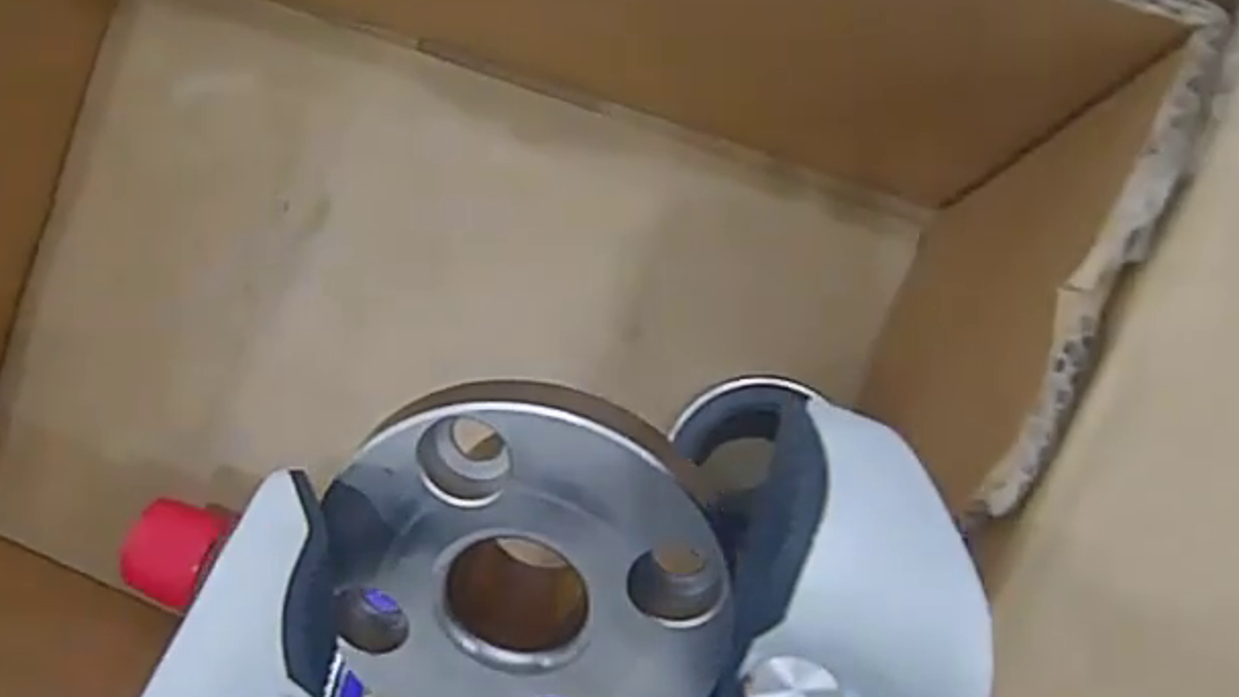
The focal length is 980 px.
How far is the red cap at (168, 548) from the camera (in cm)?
31.0
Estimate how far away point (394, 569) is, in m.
0.151
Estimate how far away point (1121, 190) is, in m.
0.157
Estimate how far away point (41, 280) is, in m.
0.362
